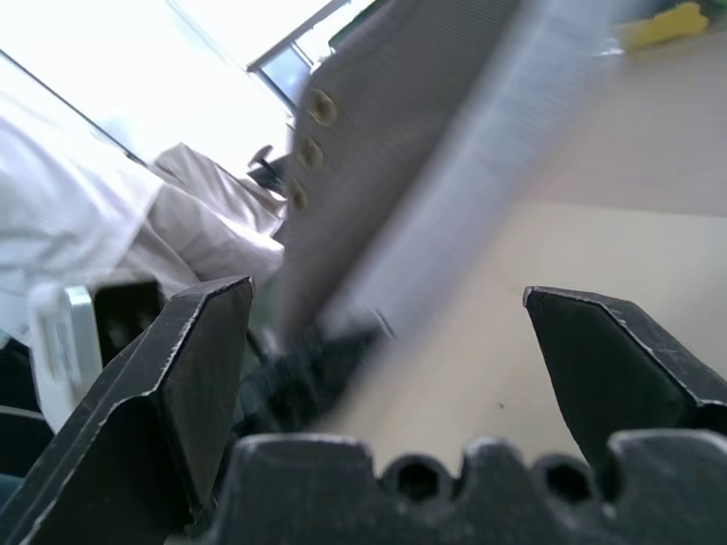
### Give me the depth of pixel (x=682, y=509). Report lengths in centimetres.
4.3

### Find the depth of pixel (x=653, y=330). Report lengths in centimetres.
7.0

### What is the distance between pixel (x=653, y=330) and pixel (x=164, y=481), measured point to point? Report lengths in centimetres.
7.7

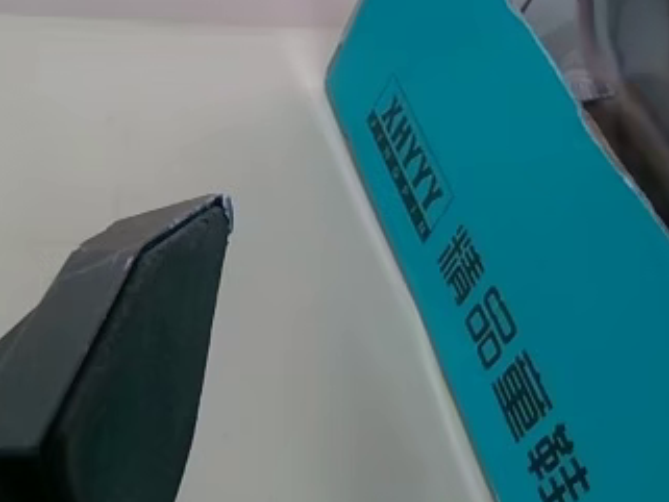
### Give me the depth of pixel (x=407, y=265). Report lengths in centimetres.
24.9

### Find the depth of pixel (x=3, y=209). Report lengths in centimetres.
22.0

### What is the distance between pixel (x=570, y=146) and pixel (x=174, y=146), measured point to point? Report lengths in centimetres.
12.5

